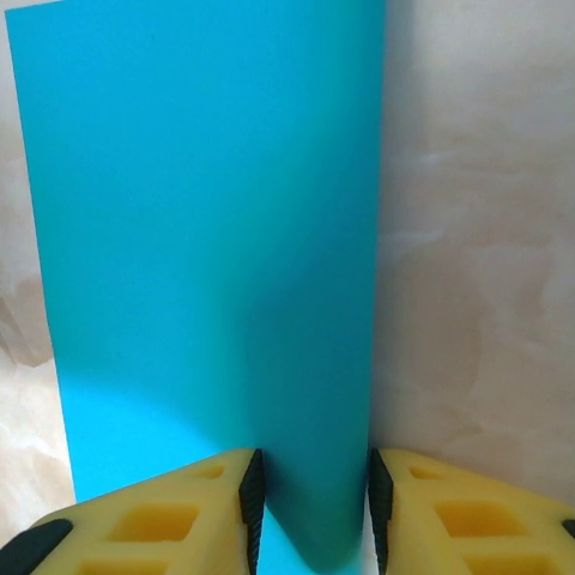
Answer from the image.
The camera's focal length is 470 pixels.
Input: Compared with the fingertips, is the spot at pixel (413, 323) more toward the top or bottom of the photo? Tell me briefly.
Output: The spot at pixel (413, 323) is nearer the top of the photo than the fingertips.
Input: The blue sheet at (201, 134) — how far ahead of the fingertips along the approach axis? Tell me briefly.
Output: That'd be 2.5 cm.
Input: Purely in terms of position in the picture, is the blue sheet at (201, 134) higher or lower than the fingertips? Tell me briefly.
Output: In the picture, the blue sheet at (201, 134) appears higher than the fingertips.
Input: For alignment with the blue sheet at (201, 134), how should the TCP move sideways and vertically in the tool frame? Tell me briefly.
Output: Adjust 2.2 cm to the left and 6.0 cm up.
